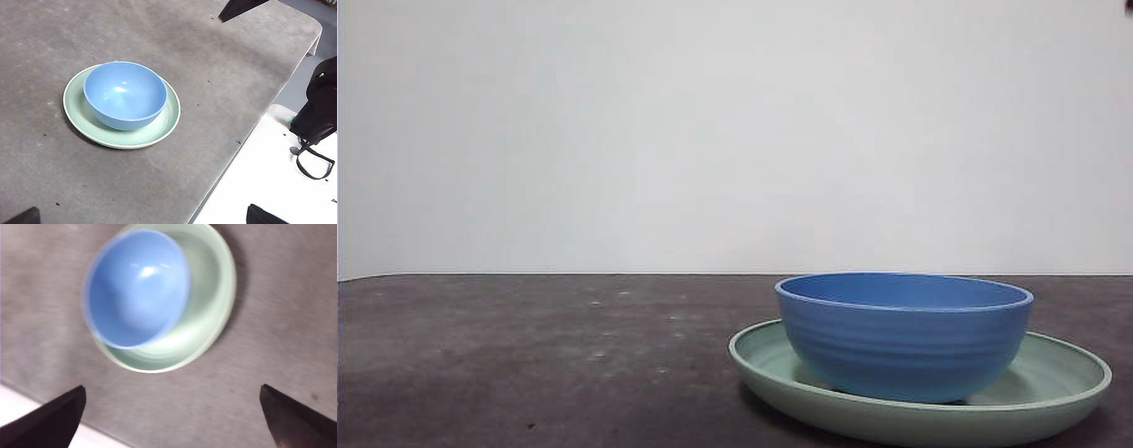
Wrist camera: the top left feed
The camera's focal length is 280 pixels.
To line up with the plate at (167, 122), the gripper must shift right.
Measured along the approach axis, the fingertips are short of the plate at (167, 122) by 14.7 in.
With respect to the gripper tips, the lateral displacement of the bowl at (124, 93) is 1.5 in to the left.
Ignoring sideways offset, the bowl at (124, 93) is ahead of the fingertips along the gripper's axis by 15.8 in.
